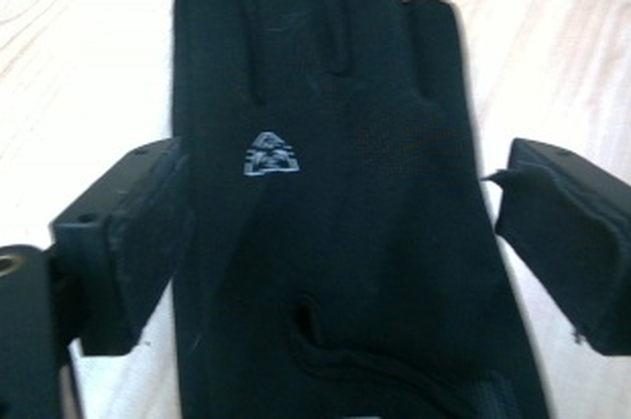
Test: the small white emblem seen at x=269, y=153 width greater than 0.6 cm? yep
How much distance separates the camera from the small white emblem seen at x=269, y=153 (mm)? Depth: 160 mm.
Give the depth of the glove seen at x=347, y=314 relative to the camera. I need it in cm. Depth: 13.3 cm.
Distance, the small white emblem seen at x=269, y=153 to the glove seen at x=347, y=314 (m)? The distance is about 0.062 m.
